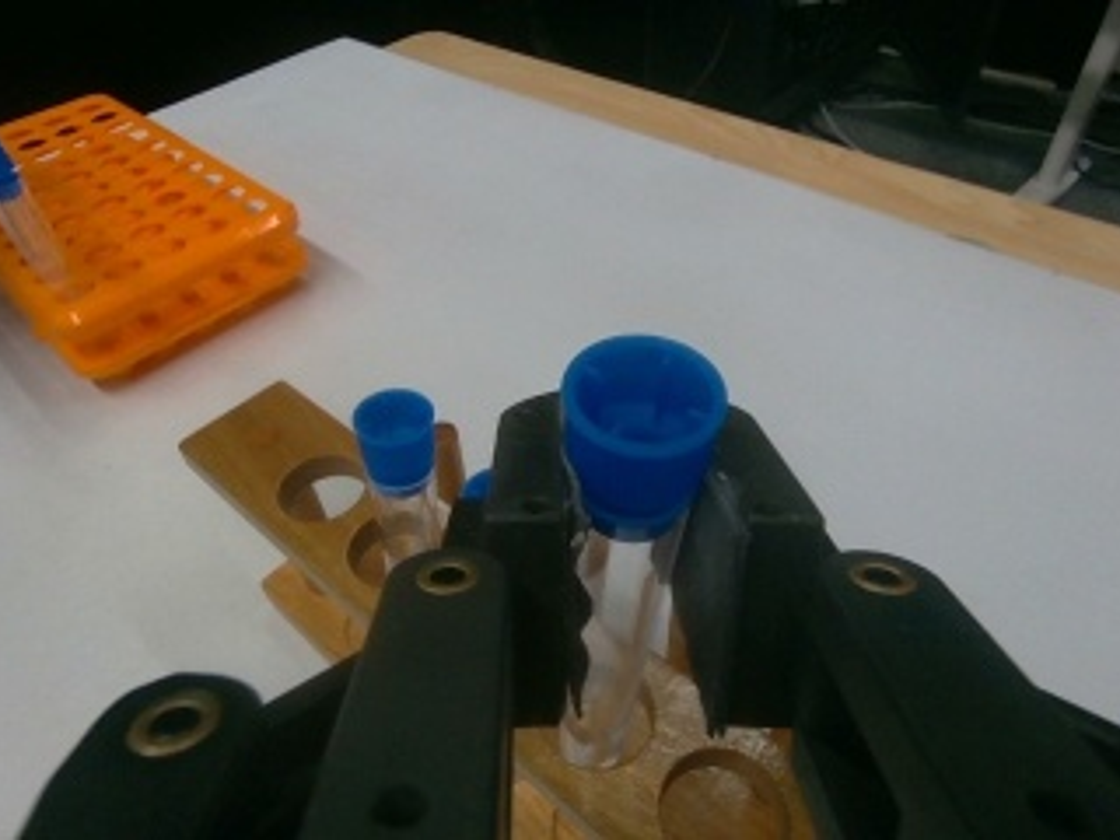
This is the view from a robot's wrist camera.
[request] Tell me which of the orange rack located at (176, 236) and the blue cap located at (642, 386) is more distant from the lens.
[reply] The orange rack
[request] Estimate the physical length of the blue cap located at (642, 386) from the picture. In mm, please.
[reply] 21 mm
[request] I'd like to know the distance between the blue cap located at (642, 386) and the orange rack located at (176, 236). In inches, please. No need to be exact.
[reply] 14 in
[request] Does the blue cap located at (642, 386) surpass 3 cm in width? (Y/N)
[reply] N
